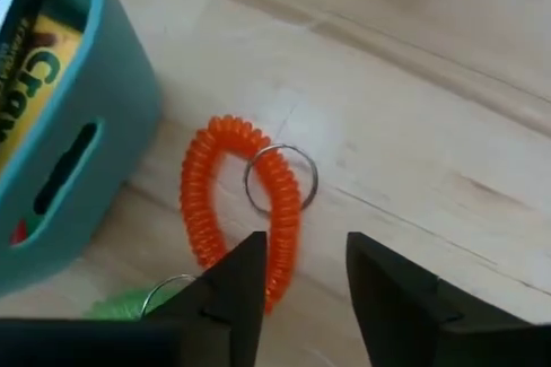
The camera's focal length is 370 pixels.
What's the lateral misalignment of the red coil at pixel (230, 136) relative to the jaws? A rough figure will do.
Best guess: 1 in to the left.
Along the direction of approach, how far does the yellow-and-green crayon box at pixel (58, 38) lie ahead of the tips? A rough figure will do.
1 in along the approach axis.
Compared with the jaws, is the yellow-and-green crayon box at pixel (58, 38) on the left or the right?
Left, that's it.
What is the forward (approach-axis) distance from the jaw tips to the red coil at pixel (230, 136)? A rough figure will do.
1 in in the pointing direction.
